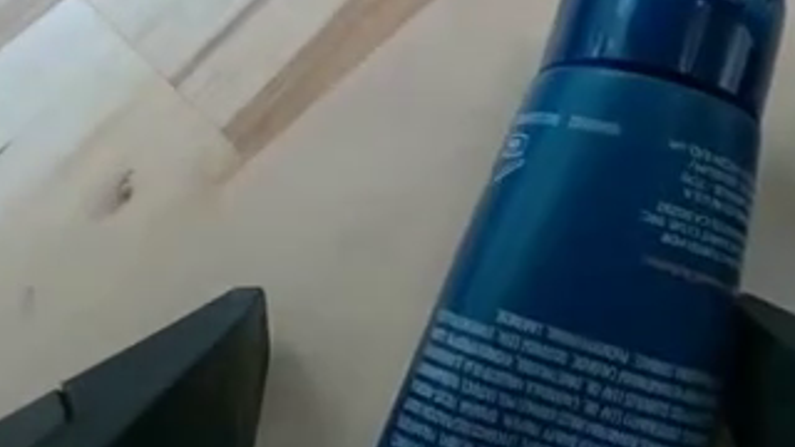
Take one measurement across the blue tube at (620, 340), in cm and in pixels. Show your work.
Real size: about 3.3 cm
Edge pixels: (450, 270), (724, 383)
Size in the image = sqrt((724 - 450)^2 + (383 - 270)^2) = 296 px
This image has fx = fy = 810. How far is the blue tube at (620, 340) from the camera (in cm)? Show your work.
Depth = focal length * real size / size in the image = 810 * 3.3 / 296 = 9.0 cm
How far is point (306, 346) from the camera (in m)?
0.109
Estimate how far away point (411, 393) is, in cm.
9.1
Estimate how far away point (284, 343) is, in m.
0.109
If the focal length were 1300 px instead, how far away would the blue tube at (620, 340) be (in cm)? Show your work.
Depth = focal length * real size / size in the image = 1300 * 3.3 / 296 = 14.5 cm
